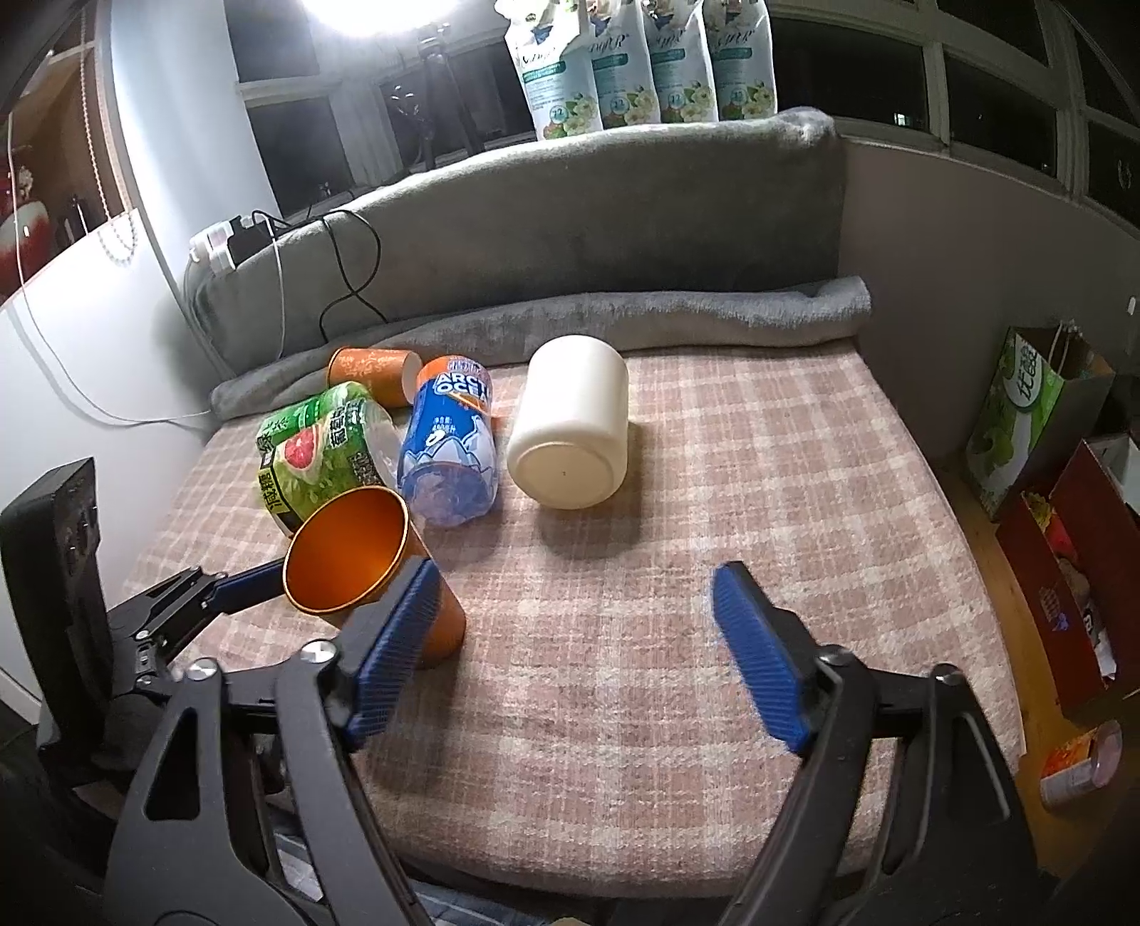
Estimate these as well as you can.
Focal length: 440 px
Question: Is the white cup located at (568, 448) small enough across to fit a 15 centimeters opening? Reply YES or NO.
Answer: YES

Question: Compute the real length of the white cup located at (568, 448). No need to be exact.
Answer: I'd put the white cup located at (568, 448) at 11 centimeters.

